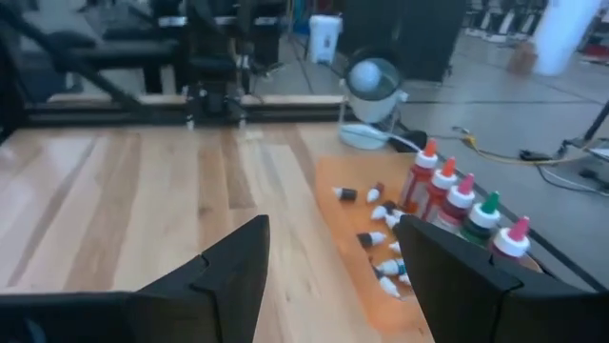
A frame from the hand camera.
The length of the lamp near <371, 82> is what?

199 mm.

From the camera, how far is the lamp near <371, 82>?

576 mm.

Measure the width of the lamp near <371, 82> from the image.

124 mm.

